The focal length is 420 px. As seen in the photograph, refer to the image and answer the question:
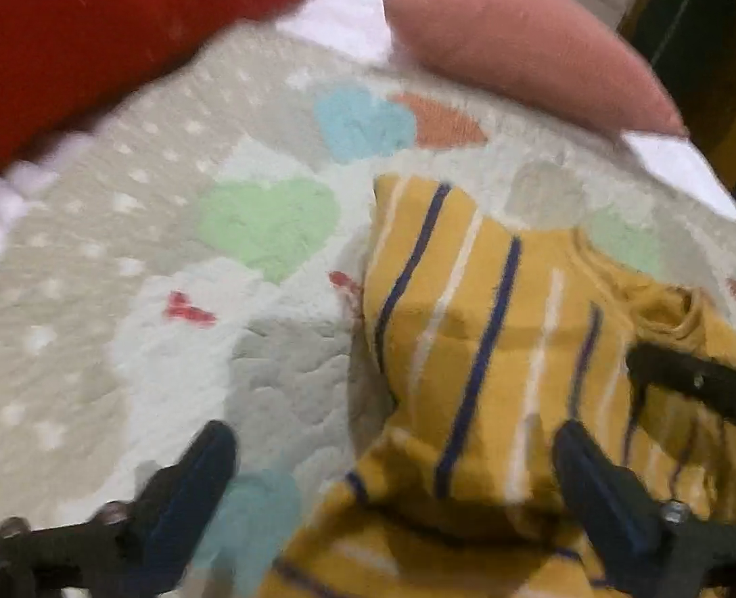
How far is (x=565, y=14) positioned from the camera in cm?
38.1

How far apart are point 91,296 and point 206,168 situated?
0.117 m

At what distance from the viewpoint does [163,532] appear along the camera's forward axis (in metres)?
0.067

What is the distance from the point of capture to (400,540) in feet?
0.444

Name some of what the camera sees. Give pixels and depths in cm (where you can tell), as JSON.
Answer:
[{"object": "dark doorway", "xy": [730, 10]}, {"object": "patterned quilt", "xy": [61, 328], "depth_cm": 15.8}, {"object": "small yellow sweater", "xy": [487, 368], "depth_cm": 14.0}, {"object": "pink pillow", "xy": [527, 36], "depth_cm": 37.7}, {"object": "red cushion", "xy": [26, 10]}]

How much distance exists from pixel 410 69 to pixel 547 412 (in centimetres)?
45.7

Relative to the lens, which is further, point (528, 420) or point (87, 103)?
point (87, 103)

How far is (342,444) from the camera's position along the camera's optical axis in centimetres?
16.6

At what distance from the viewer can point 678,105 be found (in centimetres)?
223.7

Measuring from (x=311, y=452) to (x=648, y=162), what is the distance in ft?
2.054

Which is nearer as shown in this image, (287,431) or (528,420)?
(528,420)

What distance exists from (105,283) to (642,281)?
0.355 meters

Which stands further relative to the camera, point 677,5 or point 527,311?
point 677,5

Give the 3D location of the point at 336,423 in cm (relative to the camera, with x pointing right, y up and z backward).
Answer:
(-1.4, -5.3, -17.1)

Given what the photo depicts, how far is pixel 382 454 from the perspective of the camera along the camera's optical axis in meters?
0.142

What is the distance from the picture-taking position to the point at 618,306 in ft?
0.805

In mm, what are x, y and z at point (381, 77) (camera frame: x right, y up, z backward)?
(10, 221, -373)

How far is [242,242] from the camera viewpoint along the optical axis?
219 millimetres
